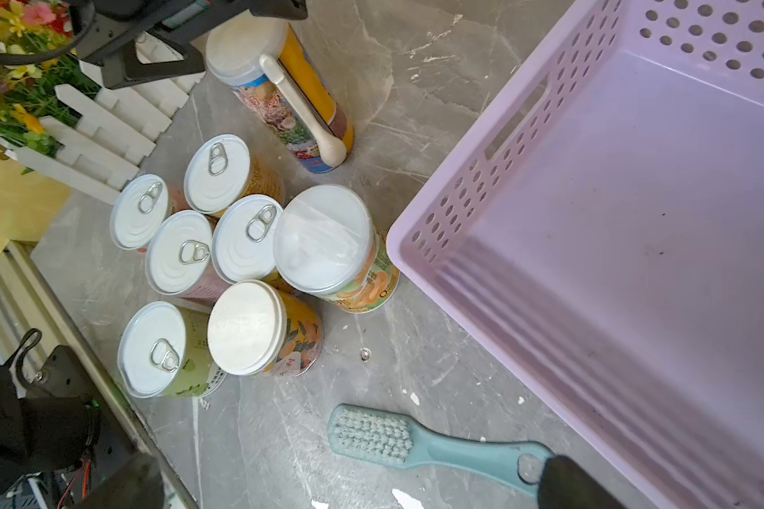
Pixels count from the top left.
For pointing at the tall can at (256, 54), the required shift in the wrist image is up.
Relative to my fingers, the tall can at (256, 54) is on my left.
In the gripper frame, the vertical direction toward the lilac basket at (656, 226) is down.
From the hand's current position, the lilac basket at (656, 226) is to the right.
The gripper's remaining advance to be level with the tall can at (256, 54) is 24 cm.
